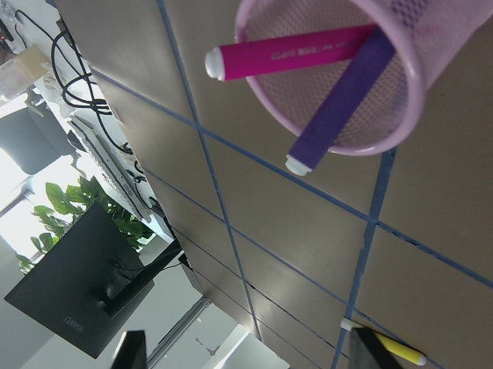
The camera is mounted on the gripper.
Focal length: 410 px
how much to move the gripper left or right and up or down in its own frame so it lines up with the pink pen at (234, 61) 0.004 m left and 0.115 m up.
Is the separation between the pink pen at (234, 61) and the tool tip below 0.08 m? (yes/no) No.
